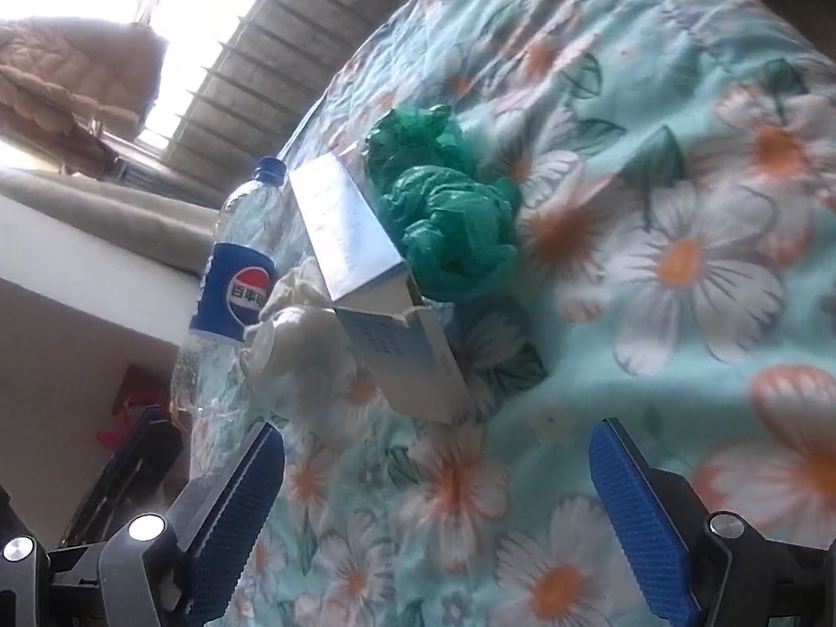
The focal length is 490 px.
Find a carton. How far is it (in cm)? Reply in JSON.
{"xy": [379, 294], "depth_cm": 16.8}
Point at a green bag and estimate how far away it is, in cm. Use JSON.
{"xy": [449, 223], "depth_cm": 18.5}
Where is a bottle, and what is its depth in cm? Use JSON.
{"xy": [233, 278], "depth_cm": 37.8}
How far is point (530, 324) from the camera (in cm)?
19.1
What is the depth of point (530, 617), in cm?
14.6
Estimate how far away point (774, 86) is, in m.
0.130
